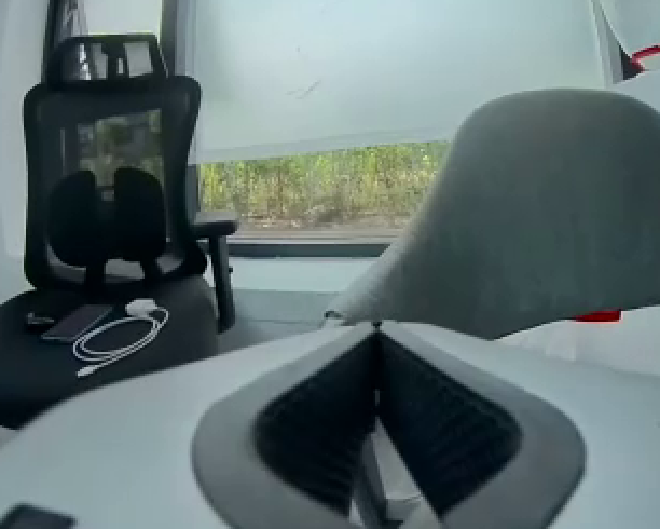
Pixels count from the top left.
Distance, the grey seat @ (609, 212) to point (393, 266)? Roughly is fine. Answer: 26 cm
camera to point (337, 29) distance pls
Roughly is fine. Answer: 95 cm
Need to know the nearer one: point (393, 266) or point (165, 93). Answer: Point (393, 266)
